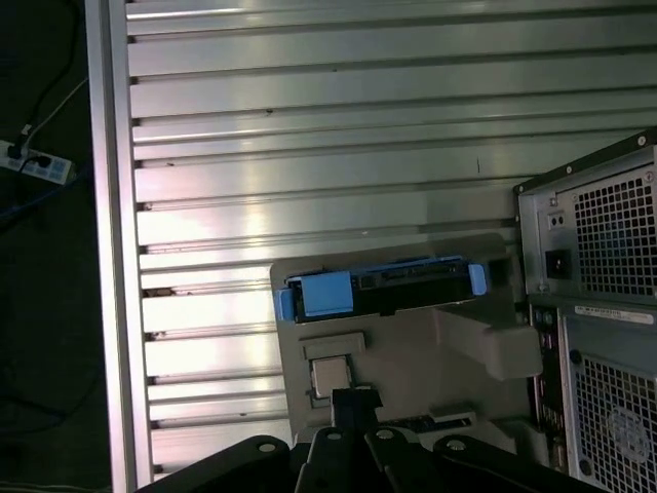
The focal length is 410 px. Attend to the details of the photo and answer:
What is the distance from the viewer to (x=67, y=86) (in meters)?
1.22

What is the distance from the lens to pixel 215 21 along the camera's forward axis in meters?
0.39

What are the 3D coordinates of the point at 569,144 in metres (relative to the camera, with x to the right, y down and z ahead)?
(0.235, -0.103, 0.389)

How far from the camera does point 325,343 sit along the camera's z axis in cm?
35.9

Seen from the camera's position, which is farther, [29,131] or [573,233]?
[29,131]

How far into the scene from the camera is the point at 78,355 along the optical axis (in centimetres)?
116.4

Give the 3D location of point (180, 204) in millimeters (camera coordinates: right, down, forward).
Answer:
(-137, -43, 381)

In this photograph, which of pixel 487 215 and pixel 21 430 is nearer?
pixel 487 215

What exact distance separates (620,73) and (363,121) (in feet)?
0.84

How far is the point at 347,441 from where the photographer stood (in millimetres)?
111

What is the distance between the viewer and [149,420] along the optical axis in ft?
1.21

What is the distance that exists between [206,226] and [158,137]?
9.6cm

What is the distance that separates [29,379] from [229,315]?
113.6 centimetres

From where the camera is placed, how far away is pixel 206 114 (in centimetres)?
38.4

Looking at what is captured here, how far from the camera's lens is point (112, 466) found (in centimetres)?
36.5

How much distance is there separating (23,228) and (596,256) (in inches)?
55.03

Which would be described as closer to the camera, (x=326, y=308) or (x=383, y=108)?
(x=326, y=308)

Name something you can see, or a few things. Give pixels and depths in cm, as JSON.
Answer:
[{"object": "disk", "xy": [381, 290], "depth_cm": 22.2}, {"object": "tray", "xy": [412, 359], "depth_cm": 36.8}]
